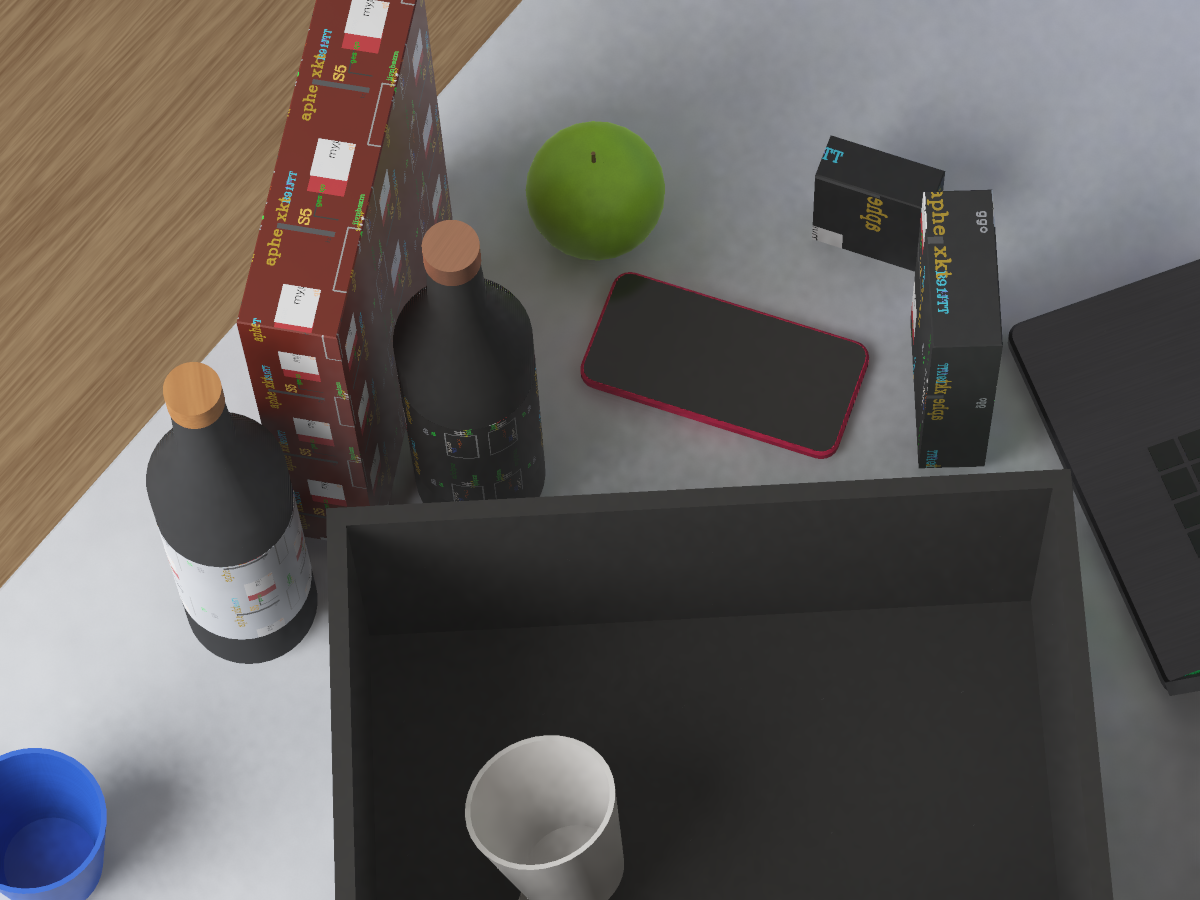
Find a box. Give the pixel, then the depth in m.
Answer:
[345, 251], 2.174 m

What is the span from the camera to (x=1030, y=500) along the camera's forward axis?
7.405 ft

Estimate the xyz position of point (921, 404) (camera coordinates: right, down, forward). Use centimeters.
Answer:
(18.3, -2.6, 238.7)

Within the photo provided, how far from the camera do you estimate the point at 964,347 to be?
227.8 centimetres

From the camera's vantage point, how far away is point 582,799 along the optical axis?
230.2 cm

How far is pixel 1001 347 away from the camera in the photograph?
2.28 meters

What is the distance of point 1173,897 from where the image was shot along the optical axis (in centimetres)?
232.7

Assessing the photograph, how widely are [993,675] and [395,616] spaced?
341 millimetres

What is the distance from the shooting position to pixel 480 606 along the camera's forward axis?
236.3cm

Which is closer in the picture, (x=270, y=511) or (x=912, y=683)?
(x=270, y=511)

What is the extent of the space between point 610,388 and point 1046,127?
314mm

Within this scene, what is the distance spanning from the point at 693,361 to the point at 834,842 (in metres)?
0.30

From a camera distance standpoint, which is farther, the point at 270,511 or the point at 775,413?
the point at 775,413

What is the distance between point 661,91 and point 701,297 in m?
0.14

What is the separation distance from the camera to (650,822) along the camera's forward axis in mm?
2349

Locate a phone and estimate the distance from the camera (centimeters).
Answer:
(725, 365), 245.3 centimeters

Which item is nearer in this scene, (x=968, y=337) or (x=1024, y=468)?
(x=968, y=337)

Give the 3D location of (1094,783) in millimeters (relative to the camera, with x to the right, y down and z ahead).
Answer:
(257, 173, 2176)

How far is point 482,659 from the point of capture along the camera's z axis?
7.841ft
